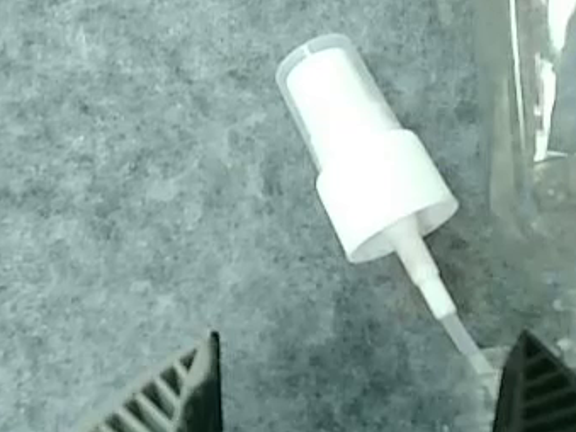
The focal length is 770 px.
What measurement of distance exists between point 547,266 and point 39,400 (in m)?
0.103

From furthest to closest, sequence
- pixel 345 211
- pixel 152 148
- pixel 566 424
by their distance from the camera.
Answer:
pixel 152 148, pixel 345 211, pixel 566 424

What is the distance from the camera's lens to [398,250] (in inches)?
5.65

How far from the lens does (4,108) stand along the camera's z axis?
172 millimetres

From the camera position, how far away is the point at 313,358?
150mm

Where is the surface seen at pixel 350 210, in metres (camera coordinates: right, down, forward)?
(0.011, -0.001, 0.139)

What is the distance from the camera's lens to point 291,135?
0.545ft

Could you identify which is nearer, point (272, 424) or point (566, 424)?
point (566, 424)

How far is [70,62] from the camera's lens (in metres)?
0.175

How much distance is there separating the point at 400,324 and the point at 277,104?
0.055 meters

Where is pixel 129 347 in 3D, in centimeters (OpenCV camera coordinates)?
(-3.1, 2.6, 15.2)

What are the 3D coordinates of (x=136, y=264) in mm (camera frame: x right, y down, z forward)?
(-31, 10, 158)

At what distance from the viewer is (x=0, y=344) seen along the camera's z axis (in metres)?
0.153

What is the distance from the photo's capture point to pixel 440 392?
0.481 feet

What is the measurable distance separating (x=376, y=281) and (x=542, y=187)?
1.46 inches

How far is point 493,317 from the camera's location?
0.494ft

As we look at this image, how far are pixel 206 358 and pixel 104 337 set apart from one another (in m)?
0.038

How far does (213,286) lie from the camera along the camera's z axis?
155mm

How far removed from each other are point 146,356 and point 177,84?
6.1 cm

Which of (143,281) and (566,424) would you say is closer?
(566,424)

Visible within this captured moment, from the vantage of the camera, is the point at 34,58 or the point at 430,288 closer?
the point at 430,288

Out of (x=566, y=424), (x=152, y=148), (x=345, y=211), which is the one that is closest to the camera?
(x=566, y=424)
